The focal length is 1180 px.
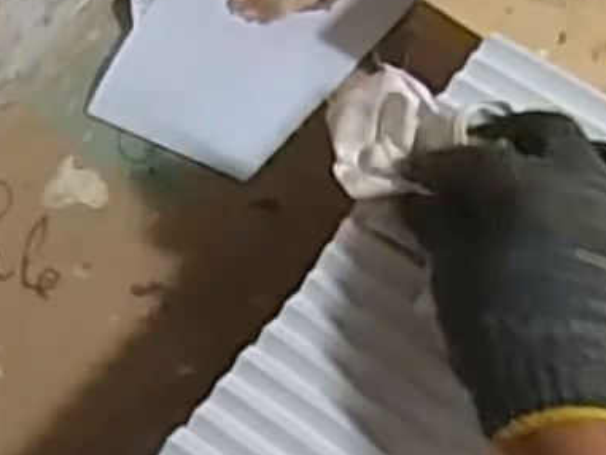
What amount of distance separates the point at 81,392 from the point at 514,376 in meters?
0.248

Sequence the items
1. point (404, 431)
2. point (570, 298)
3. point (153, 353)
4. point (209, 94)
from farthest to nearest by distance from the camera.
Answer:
point (209, 94) → point (153, 353) → point (404, 431) → point (570, 298)

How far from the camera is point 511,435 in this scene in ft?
1.425

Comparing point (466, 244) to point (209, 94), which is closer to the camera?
point (466, 244)

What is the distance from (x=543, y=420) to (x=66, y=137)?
13.32 inches

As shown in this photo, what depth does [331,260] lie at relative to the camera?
0.530 m

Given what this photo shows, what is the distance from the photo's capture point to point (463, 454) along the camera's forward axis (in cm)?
49.6

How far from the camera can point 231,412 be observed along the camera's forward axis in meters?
0.493

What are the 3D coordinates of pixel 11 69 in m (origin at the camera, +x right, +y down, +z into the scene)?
(-0.157, -0.085, 0.624)

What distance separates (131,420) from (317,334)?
134 millimetres

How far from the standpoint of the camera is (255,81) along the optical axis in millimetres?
686

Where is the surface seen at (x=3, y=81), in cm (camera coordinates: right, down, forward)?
(-16.2, -7.8, 62.4)

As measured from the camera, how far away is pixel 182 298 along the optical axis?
2.063ft

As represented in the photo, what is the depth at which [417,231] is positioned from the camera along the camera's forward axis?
20.81 inches

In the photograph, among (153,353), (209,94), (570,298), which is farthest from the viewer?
(209,94)

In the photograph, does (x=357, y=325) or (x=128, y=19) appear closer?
(x=357, y=325)

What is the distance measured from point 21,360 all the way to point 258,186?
0.162m

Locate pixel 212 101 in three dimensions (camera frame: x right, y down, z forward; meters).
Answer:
(-0.052, -0.073, 0.677)

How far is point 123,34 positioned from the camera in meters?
0.693

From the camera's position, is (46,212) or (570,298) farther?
(46,212)

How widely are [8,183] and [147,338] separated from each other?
0.119 metres

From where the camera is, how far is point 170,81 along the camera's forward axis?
2.227ft

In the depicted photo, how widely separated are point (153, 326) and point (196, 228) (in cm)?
6.1
